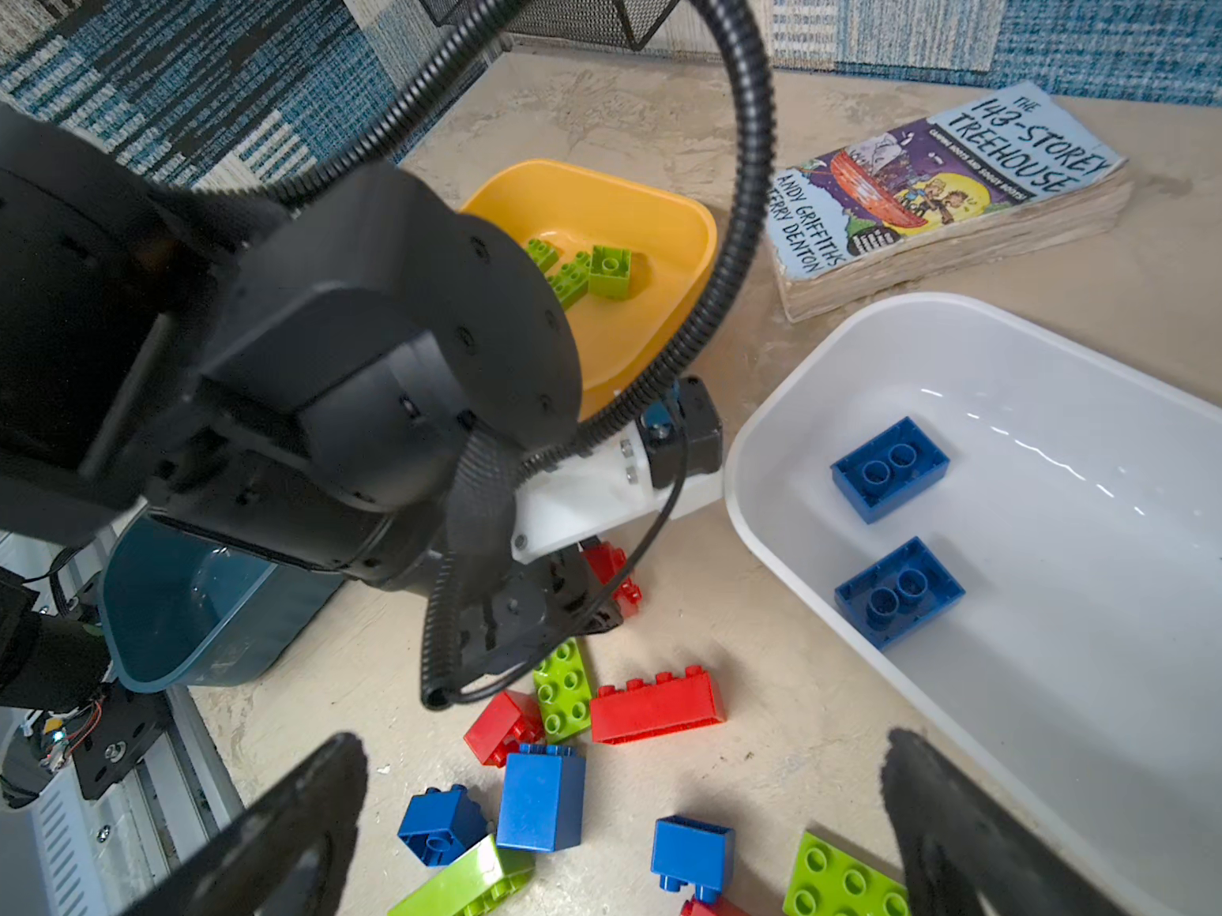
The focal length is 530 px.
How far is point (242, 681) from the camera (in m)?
0.38
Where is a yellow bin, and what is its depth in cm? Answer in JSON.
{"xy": [567, 205], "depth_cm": 47.5}
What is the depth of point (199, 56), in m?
0.57
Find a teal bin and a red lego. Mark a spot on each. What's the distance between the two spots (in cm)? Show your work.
Teal bin: pixel (204, 610), depth ≈ 44.0 cm
Red lego: pixel (672, 705), depth ≈ 26.9 cm
Offset across the image ≈ 37.2 cm
Depth offset = 44.0 − 26.9 = 17.1 cm
Distance = √(offset across the image² + depth offset²) = √(37.2² + 17.1²) = 40.9 cm
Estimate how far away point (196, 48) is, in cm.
56.4
